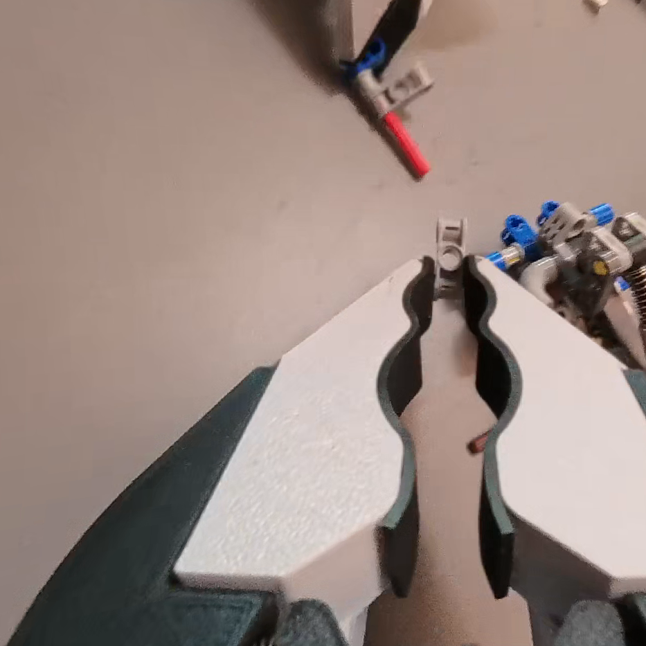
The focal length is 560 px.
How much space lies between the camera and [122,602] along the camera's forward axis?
68 millimetres

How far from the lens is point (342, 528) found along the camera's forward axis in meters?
0.07

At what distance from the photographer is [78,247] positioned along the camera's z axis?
161mm

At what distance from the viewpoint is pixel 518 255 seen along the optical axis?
0.546ft

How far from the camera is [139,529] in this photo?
0.08 m
